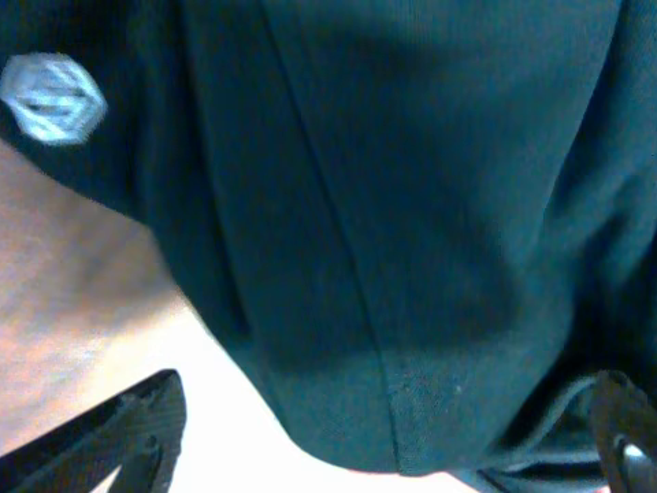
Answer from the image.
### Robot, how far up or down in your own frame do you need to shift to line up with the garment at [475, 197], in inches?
Up: 1.4 inches

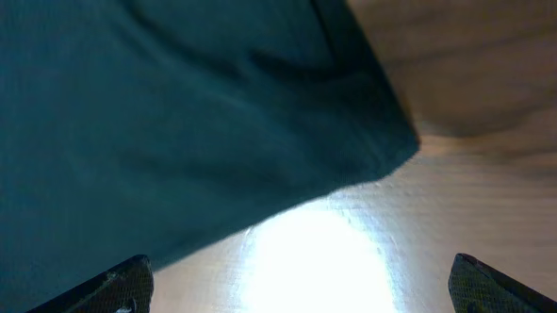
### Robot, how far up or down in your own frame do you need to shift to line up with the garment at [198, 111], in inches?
Up: 1.1 inches

